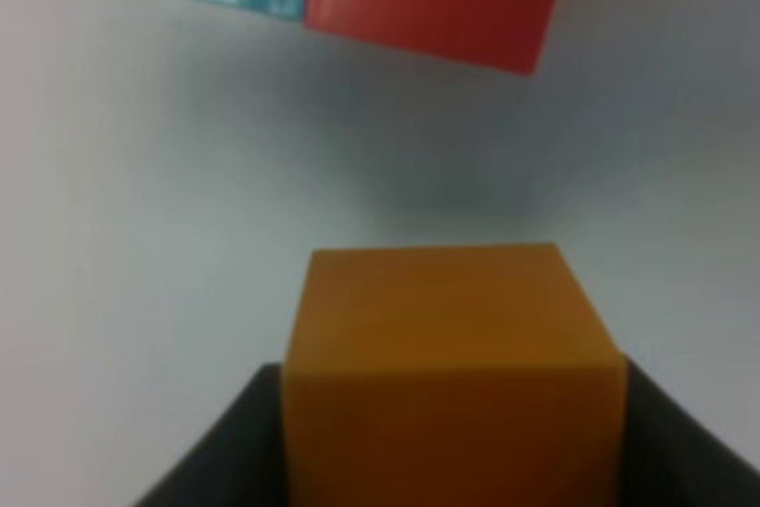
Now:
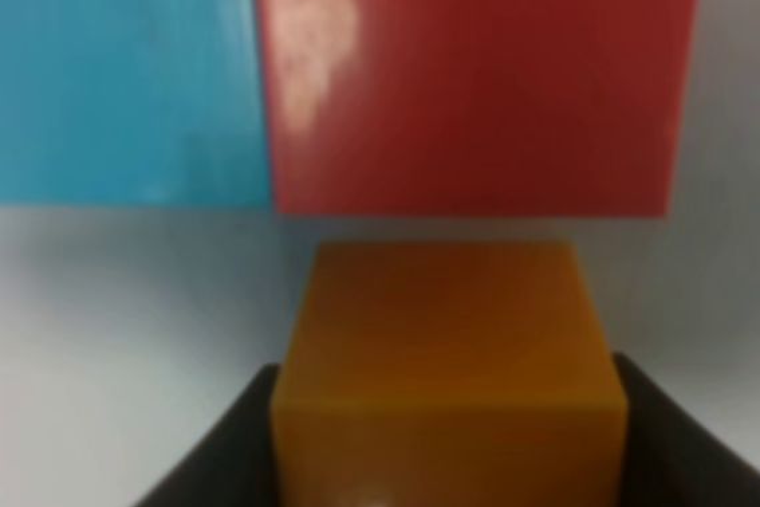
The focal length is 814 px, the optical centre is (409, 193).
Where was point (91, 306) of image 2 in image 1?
[113, 108]
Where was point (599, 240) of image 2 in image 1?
[484, 126]
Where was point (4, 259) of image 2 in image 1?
[56, 60]
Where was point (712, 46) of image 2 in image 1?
[577, 4]
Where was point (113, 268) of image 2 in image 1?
[137, 82]
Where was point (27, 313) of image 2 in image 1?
[63, 104]
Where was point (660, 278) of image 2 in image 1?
[519, 160]
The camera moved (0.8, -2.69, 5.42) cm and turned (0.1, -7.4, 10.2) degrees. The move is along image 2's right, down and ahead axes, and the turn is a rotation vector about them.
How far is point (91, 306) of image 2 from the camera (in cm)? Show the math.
Same point in image 1: (113, 108)
Lens distortion: small
Corrected for the turn = (113, 108) rotated by (-0.1, 7.4, -10.2) degrees = (217, 155)
Shift in y = 155 − 306 = -151 px
Pixels from centre = 155 − 193 = -38 px
Depth = (focal length × move down − pixels from centre × move ahead) ÷ shift = (814 × (-2.69) − (-38) × 5.42) ÷ (-151) = (-2189.66 − (-205.96)) ÷ (-151) = -1983.7 ÷ (-151) = 13.1 cm
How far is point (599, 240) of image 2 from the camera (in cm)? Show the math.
Same point in image 1: (484, 126)
Lens distortion: small
Corrected for the turn = (484, 126) rotated by (-0.1, 7.4, -10.2) degrees = (578, 104)
Shift in y = 104 − 240 = -136 px
Pixels from centre = 104 − 193 = -89 px
Depth = (focal length × move down − pixels from centre × move ahead) ÷ shift = (814 × (-2.69) − (-89) × 5.42) ÷ (-136) = (-2189.66 − (-482.38)) ÷ (-136) = -1707.28 ÷ (-136) = 12.6 cm
